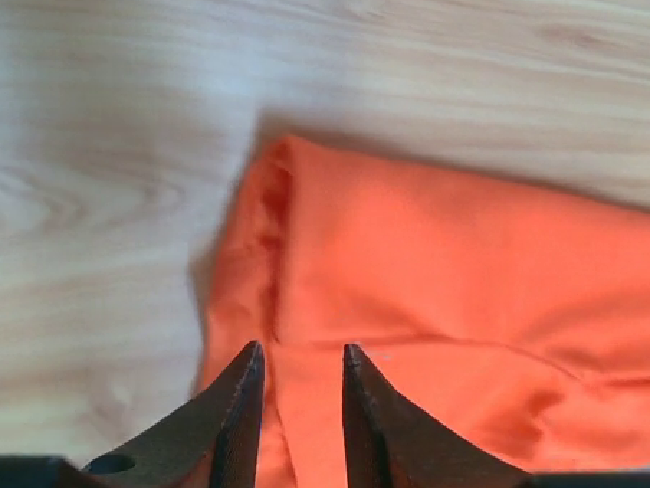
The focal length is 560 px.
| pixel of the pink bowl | Not in this picture |
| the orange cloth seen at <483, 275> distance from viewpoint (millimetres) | 238 |
